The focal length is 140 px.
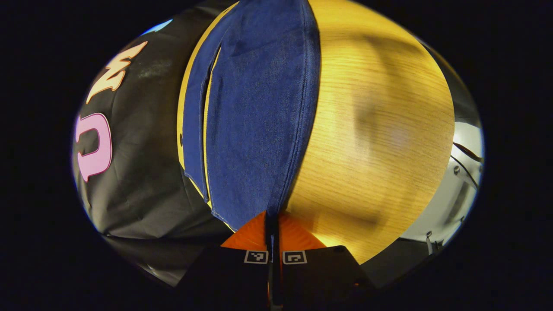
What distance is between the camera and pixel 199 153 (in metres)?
0.288

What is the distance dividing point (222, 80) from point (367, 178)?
22.7cm

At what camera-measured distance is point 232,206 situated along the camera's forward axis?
21.3cm

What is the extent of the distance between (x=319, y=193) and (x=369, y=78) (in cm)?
10.8

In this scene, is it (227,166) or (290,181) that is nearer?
(290,181)

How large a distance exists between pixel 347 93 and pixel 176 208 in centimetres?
82.5

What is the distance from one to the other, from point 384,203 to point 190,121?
0.420 metres

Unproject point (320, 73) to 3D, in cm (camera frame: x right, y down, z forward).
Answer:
(3.4, -7.3, 8.4)

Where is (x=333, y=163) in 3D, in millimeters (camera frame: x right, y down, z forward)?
(42, 4, 95)

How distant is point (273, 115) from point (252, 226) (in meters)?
0.115

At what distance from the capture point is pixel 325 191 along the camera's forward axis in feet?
0.339

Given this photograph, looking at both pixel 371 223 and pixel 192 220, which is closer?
pixel 371 223

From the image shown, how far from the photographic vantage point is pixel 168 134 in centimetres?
50.5

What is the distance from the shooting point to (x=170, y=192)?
53.6 cm

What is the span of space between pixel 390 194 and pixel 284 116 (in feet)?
0.356

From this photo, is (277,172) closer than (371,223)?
No

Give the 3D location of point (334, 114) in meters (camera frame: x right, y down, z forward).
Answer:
(0.041, -0.034, 0.087)

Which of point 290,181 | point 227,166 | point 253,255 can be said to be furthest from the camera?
point 227,166

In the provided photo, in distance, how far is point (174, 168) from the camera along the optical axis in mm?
566

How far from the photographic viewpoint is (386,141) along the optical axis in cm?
6.6

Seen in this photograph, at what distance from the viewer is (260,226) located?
109 millimetres

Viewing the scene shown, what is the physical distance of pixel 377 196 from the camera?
75mm

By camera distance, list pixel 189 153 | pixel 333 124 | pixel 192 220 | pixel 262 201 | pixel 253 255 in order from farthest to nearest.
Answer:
pixel 192 220, pixel 189 153, pixel 262 201, pixel 333 124, pixel 253 255
